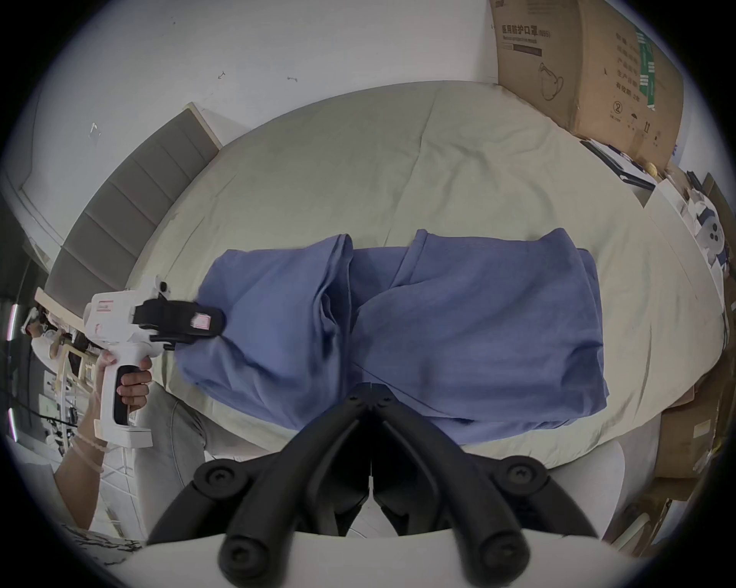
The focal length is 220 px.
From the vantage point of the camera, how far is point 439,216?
22.7cm

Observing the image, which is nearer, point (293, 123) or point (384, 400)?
point (384, 400)

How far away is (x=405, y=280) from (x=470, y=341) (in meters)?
0.07

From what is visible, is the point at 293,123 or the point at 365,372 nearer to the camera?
the point at 365,372

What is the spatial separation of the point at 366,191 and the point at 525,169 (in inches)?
9.74

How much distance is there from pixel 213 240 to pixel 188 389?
10.56 inches

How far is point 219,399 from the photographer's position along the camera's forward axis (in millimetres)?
182

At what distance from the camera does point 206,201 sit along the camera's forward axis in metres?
0.46

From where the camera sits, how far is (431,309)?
164 millimetres

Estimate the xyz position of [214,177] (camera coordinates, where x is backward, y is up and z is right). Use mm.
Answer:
(-555, 399, -524)

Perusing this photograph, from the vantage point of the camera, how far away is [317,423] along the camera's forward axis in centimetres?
7.1

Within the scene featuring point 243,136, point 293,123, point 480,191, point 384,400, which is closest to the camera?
point 384,400

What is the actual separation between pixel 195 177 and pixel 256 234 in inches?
37.19

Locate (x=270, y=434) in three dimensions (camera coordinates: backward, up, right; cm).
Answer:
(-16.3, -13.1, -9.1)

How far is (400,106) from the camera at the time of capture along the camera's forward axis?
443 millimetres

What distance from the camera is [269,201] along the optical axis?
336mm

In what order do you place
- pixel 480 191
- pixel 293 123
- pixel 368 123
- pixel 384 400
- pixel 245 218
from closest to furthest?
pixel 384 400 → pixel 480 191 → pixel 245 218 → pixel 368 123 → pixel 293 123

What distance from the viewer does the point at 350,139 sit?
0.38 m

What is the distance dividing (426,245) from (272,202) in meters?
0.28

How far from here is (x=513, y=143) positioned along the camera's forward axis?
27.2 cm

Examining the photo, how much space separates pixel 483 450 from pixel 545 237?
20.7cm

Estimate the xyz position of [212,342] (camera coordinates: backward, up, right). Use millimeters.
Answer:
(-203, -54, -175)

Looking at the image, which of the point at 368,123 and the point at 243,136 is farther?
the point at 243,136
